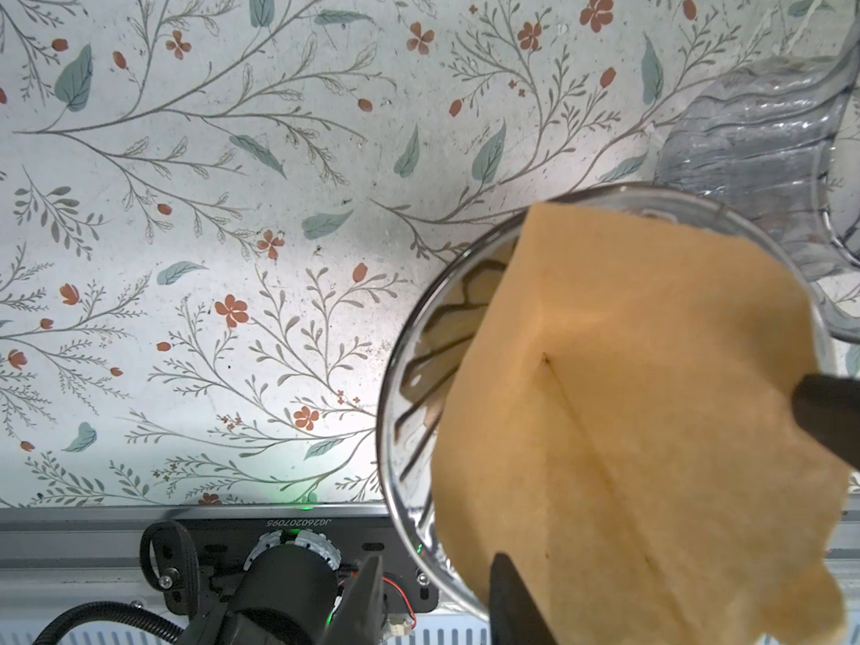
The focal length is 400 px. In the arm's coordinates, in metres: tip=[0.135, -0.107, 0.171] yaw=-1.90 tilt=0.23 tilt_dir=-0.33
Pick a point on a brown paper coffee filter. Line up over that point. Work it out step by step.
Brown paper coffee filter: pixel (675, 483)
Where the gripper would land: (429, 373)
Offset right in the picture ≈ 0.070 m
Offset up in the picture ≈ 0.012 m (as if seen from straight overhead; perspective puts the point's pixel below the landing spot)
Picture right, in the arm's axes = (cos(yaw), sin(yaw)) = (cos(-1.90), sin(-1.90)) = (-0.323, -0.946)
Picture up, in the arm's axes = (-sin(yaw), cos(yaw)) = (0.946, -0.323)
Move = offset right · picture right + offset up · picture up = 0.070 · (-0.323, -0.946) + 0.012 · (0.946, -0.323) = (-0.011, -0.070) m
Target = tip + move = (0.135, -0.107) + (-0.011, -0.070) = (0.124, -0.177) m
Distance to move = √((-0.011)² + (-0.070)²) = 0.071 m
Lined up before the move (within 0.02 m)? 0.071 ≥ 0.02, so no
